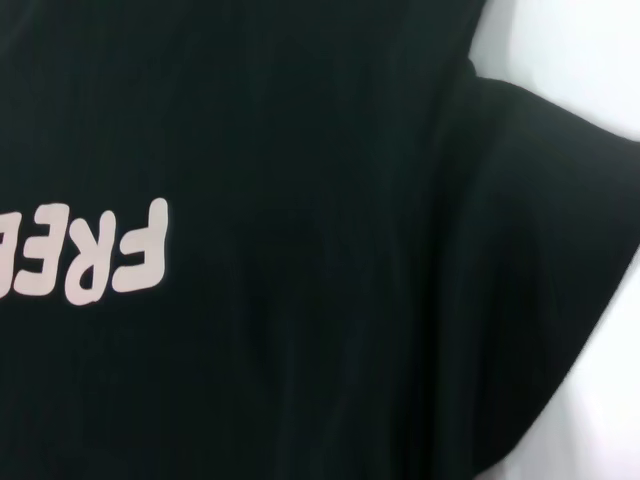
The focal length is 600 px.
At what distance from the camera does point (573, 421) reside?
210 mm

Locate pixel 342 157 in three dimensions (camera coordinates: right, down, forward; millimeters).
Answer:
(7, -38, 272)

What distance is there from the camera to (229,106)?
0.31 m

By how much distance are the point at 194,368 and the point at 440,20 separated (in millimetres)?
192

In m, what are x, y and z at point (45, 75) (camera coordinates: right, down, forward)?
(-0.182, -0.109, 0.398)

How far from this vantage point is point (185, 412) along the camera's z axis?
0.28m

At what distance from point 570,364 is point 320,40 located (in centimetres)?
18.6

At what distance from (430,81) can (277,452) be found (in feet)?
0.55

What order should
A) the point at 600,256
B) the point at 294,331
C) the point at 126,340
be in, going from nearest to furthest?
the point at 600,256
the point at 294,331
the point at 126,340

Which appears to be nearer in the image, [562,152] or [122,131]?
[562,152]

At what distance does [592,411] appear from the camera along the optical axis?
0.683 ft

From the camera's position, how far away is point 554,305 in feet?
0.70

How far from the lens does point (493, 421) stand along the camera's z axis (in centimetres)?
21.8

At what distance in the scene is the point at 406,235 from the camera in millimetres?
245

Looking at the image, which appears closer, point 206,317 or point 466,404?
point 466,404

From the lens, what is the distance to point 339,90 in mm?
283

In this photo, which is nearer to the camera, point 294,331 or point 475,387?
point 475,387

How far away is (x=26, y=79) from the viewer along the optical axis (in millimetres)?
407

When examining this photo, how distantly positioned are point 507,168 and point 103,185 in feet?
0.73

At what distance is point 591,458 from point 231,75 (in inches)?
9.45

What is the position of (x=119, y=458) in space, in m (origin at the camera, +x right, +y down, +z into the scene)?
(-0.096, 0.101, 0.286)

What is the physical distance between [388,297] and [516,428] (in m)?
0.07

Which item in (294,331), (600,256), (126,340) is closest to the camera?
(600,256)
